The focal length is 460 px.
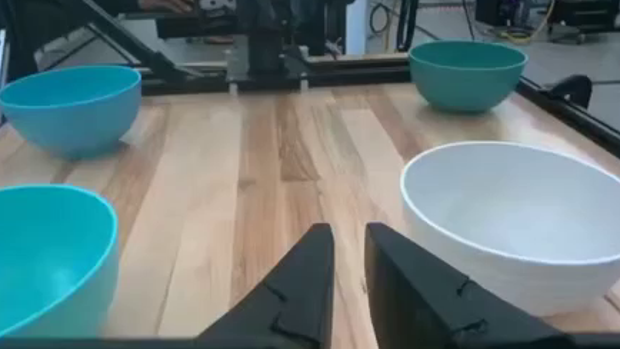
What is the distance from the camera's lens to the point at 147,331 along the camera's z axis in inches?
11.72

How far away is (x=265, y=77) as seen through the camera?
690 mm

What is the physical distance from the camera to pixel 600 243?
0.309 m

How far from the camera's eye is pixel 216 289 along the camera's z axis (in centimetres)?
33.0

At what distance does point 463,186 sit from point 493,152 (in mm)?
35

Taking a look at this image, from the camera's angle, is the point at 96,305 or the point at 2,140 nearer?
the point at 96,305

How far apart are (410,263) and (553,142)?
1.725 ft

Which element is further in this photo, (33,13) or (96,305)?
(33,13)

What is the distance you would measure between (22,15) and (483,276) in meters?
0.684

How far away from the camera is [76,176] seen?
479 mm

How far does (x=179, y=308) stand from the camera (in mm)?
315

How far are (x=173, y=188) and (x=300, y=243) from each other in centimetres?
38.9

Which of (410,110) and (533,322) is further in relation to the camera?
(410,110)

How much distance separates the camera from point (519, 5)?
193.46 inches

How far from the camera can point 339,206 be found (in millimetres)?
424

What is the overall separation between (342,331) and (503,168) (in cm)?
18.2

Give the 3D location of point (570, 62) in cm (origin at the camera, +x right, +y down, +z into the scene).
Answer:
(218.4, -94.0, 387.2)

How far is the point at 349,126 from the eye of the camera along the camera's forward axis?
0.583 m

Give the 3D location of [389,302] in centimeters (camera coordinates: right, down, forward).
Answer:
(1.5, 2.4, 8.7)

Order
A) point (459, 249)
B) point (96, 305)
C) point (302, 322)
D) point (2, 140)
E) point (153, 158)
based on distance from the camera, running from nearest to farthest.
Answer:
point (302, 322)
point (96, 305)
point (459, 249)
point (153, 158)
point (2, 140)

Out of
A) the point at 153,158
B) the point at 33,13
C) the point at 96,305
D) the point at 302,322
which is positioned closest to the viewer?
the point at 302,322

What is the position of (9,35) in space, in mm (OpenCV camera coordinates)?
(-421, -195, 632)

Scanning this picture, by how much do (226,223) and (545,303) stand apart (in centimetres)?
24.7
